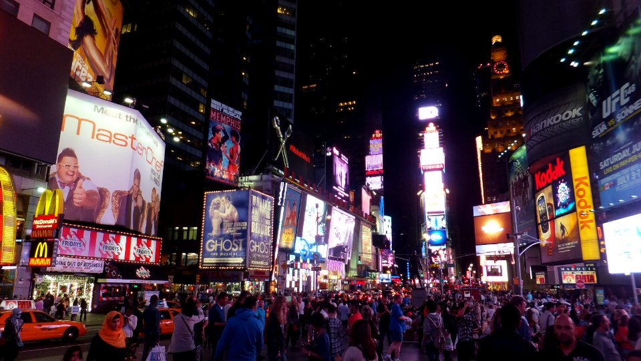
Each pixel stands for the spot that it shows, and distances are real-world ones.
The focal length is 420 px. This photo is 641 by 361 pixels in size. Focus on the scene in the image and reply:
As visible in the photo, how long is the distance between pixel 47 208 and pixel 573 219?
47341 mm

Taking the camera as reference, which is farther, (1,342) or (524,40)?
(524,40)

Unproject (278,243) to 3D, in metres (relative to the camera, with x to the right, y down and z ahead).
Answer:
(-5.31, 8.07, 53.97)

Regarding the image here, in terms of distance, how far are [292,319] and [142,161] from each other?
27.3 meters

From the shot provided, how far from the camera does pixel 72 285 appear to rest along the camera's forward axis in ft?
114

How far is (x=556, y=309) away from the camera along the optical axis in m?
13.7

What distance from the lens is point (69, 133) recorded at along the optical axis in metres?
32.1

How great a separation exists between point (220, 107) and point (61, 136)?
19.3 meters

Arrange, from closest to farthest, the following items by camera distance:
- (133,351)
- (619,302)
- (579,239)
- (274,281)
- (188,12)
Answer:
(133,351) < (619,302) < (579,239) < (274,281) < (188,12)

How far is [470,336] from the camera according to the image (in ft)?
34.6

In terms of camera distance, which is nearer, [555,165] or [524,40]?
[555,165]

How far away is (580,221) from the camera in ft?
144

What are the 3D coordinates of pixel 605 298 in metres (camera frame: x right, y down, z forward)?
(26.20, 10.87, 39.03)

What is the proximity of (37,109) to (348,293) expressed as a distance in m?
34.8

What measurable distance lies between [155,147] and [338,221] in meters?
38.2

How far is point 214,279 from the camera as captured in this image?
51.1 metres

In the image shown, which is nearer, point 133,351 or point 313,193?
point 133,351

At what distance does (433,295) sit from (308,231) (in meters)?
21.0

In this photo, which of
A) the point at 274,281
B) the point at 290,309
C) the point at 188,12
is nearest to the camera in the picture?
the point at 290,309

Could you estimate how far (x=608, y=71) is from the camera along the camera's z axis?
3706 cm

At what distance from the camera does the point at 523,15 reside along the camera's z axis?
2301 inches

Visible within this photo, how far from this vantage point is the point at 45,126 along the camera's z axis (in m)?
27.7

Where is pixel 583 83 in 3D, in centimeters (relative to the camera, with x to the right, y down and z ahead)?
(2872, -1056, 4625)
